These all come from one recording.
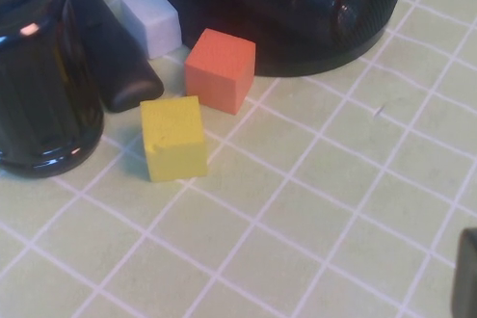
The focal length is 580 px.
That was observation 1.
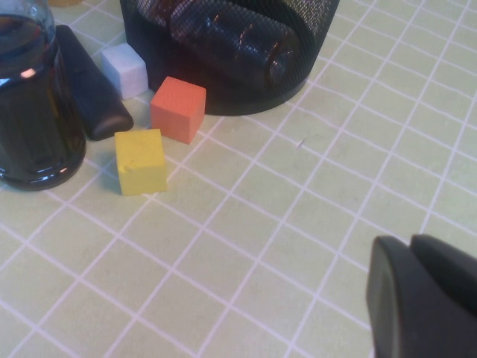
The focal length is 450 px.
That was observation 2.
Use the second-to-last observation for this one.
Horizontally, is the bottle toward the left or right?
Left.
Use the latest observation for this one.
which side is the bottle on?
Left.
